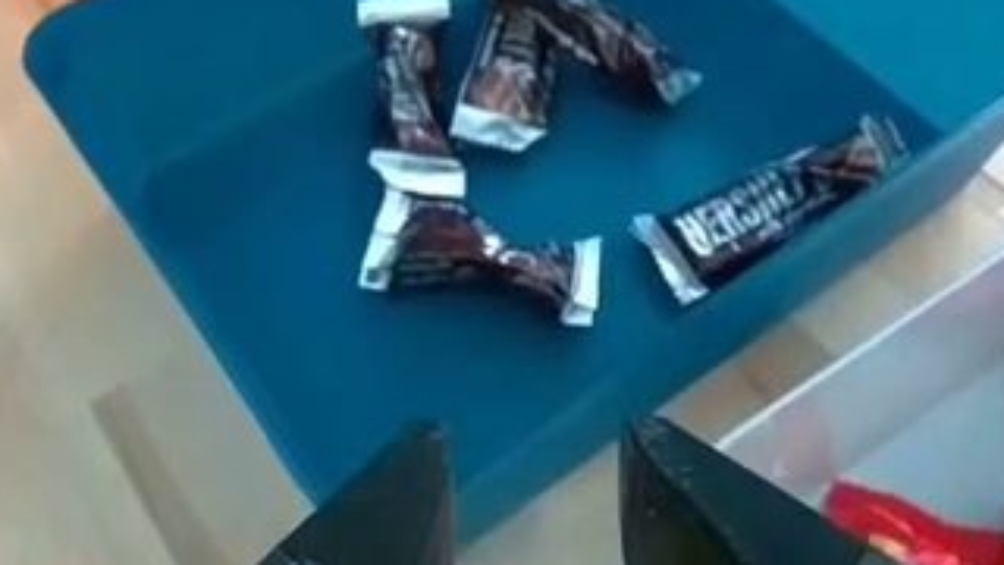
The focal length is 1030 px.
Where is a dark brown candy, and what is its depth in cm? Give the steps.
Pixel: (729, 227)
Opposite edges: (658, 263), (902, 155)
Span in pixels = √((902 - 658)² + (263 - 155)²) = 267 px
Physical span ≈ 8.2 cm
Depth = focal length · physical span / span in pixels = 1030 · 8.2 / 267 = 31.6 cm
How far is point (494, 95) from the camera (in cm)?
33.0
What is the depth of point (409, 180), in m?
0.32
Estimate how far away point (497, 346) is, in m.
0.30
